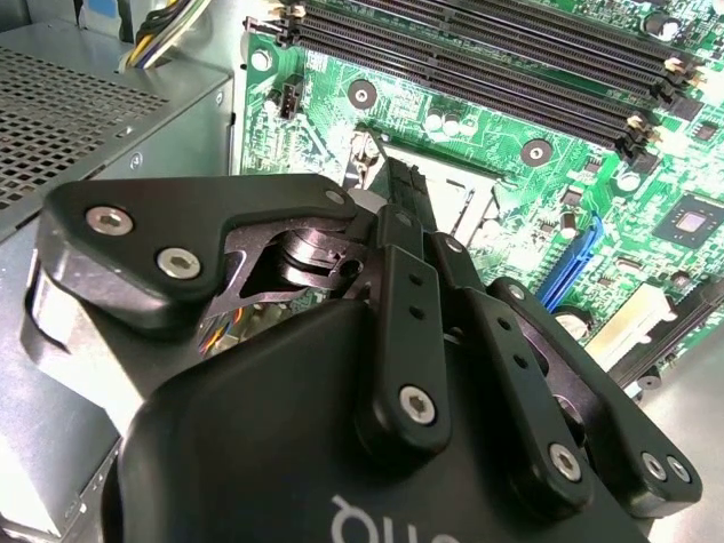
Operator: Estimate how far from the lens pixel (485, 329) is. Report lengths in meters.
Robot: 0.099
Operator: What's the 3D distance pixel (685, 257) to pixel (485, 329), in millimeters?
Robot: 155
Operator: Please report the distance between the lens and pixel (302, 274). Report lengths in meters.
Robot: 0.127
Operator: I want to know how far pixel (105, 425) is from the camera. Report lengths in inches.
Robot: 7.4
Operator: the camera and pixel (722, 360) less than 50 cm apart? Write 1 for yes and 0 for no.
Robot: 1
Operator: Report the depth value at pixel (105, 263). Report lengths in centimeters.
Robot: 7.2
